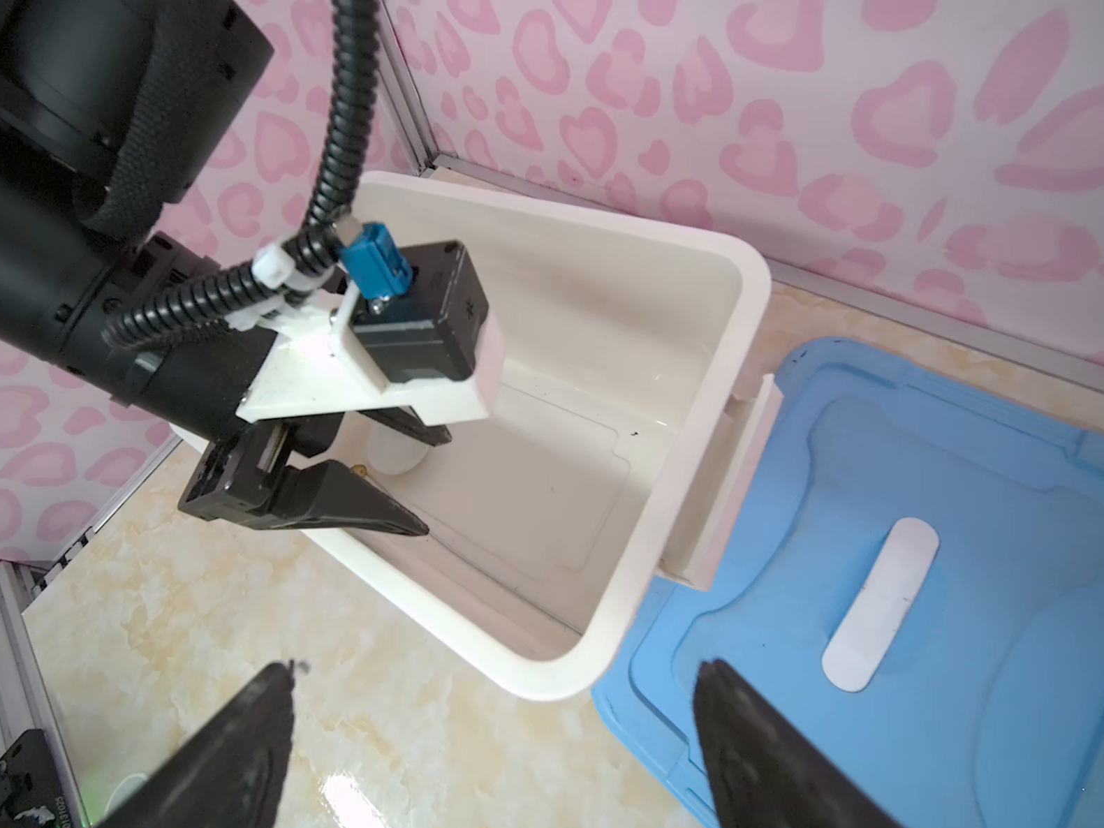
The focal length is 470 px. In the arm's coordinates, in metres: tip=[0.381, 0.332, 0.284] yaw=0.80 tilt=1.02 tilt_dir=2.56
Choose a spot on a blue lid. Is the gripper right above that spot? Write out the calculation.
Blue lid: pixel (1000, 731)
Where the gripper would land: (564, 698)
Offset right in the image ≈ 0.211 m
Offset up in the image ≈ -0.016 m
Image right, in the arm's axes = (cos(yaw), sin(yaw)) = (cos(0.80), sin(0.80)) = (0.697, 0.717)
Image up, in the arm's axes = (-sin(yaw), cos(yaw)) = (-0.717, 0.697)
Move = offset right * image right + offset up * image up = 0.211 * (0.697, 0.717) + (-0.016) * (-0.717, 0.697) = (0.159, 0.140) m
New position = tip + move = (0.381, 0.332) + (0.159, 0.140) = (0.540, 0.472) m
Distance to move = sqrt(0.159^2 + 0.140^2) = 0.212 m
Lined up (within 0.02 m)? 0.212 >= 0.02, so no
